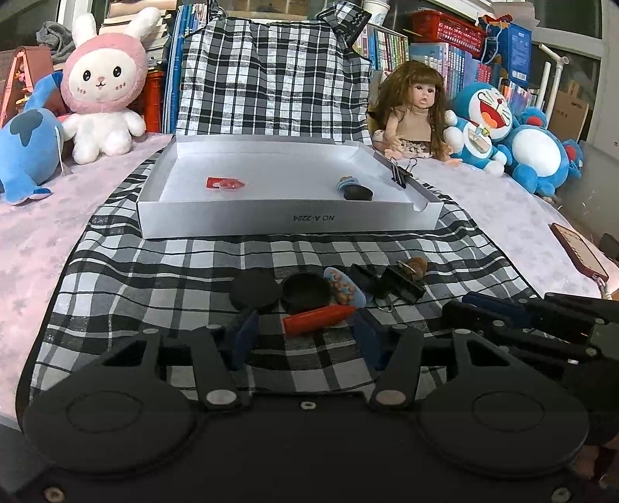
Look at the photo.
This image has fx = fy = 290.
Could you work out the distance between the white box near column 290, row 223 and the red crayon near column 319, row 319 in centimetres? Just the number.

10.2

Could you work out the distance between the doll near column 414, row 112 and the brown nut near column 416, row 266 in centimetres? Just the number.

47.2

Could you work out the distance between the red tag near column 226, row 183 and the binder clip near column 400, row 174 in centimetres? Just the number.

21.7

Could you work out the distance between pixel column 347, row 313 and the black cap near column 358, row 192 in centimetres? Just the number.

19.0

Could you work out the distance between pixel column 163, row 217 and pixel column 495, row 234 in centimetres? Just the number.

38.2

Could you work out the distance between pixel column 136, row 88 and pixel column 333, row 8 in centimetres? Just the number.

43.8

